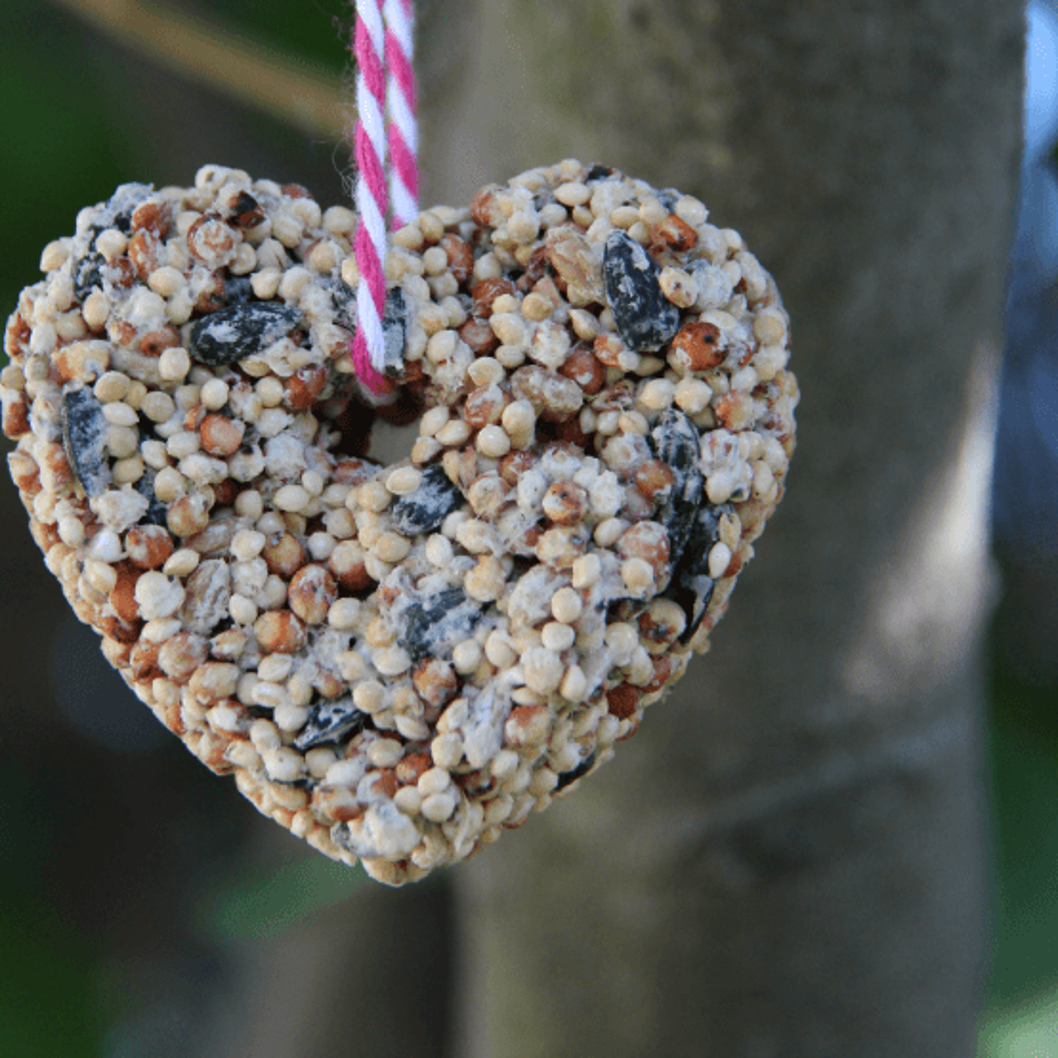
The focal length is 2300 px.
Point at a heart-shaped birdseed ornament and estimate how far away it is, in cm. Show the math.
Pixel: (428, 550)
Edges: (20, 491), (783, 480)
Size in pixels = sqrt((783 - 20)^2 + (491 - 480)^2) = 763 px
Actual size: about 6.5 cm
Distance from the camera = focal length * actual size / size in pixels = 2300 * 6.5 / 763 = 19.6 cm
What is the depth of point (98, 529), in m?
0.20
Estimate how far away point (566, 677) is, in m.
0.19
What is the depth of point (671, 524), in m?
0.19
